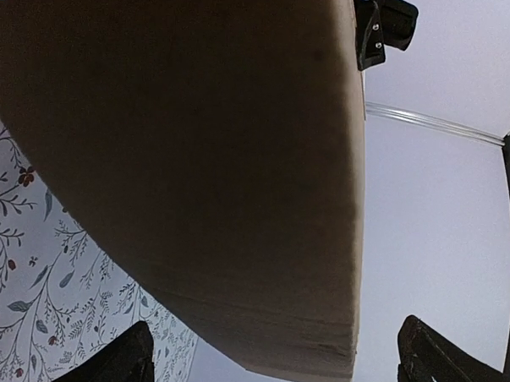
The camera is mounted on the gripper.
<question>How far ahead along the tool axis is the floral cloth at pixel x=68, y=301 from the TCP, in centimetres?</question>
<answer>~11 centimetres</answer>
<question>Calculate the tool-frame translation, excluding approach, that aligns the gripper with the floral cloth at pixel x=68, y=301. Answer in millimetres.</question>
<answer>left 225 millimetres / down 129 millimetres</answer>
